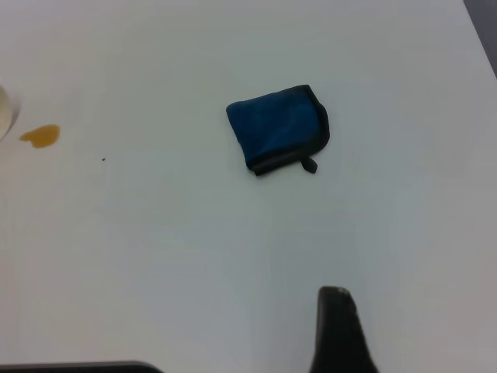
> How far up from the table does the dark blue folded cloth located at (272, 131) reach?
The dark blue folded cloth located at (272, 131) rises 2.0cm from the table.
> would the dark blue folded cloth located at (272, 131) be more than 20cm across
No
